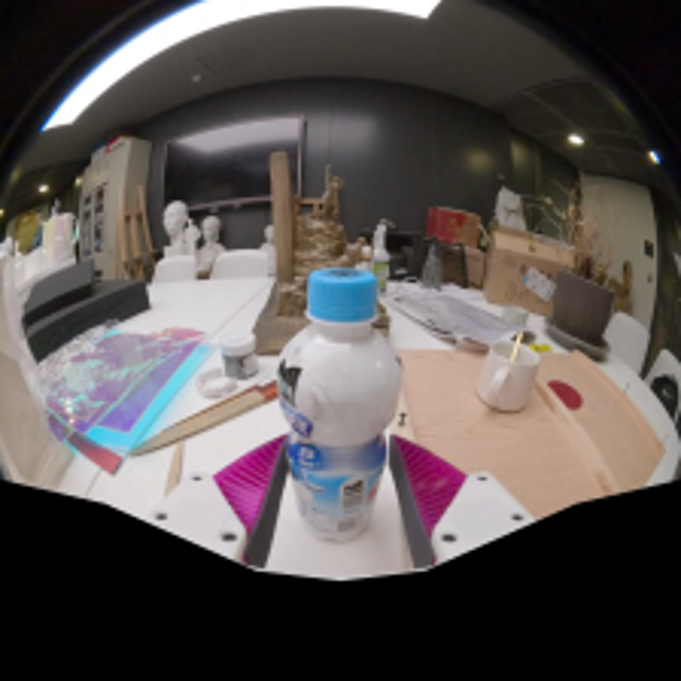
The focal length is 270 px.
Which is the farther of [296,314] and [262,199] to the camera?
[262,199]

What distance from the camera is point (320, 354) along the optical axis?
9.8cm

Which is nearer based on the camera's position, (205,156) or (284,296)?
(284,296)

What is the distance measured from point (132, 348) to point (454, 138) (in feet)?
10.159

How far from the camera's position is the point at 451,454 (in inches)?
10.27

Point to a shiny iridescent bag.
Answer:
(117, 390)

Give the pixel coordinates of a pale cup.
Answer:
(509, 378)

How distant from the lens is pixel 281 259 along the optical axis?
0.535 m

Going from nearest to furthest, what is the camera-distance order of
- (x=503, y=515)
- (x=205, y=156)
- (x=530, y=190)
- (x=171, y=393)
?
(x=503, y=515) < (x=171, y=393) < (x=205, y=156) < (x=530, y=190)

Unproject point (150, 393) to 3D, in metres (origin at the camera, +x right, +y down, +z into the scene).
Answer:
(-0.247, 0.070, 0.270)

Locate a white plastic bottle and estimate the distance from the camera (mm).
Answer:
(338,411), 96 mm

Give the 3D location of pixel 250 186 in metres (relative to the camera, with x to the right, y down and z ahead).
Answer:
(-0.847, -1.410, 2.065)

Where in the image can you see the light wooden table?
[594, 427]

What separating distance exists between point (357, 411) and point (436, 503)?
0.048 m

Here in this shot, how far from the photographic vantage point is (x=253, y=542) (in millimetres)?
63

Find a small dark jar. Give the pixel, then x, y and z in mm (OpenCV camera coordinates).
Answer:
[241, 360], at (-150, 32, 378)

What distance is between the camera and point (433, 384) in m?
0.393

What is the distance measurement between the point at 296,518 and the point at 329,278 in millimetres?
205

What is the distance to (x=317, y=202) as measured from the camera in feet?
7.120

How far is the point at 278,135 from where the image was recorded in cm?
185.9

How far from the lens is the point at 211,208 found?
2.188m

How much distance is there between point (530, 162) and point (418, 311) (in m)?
3.402
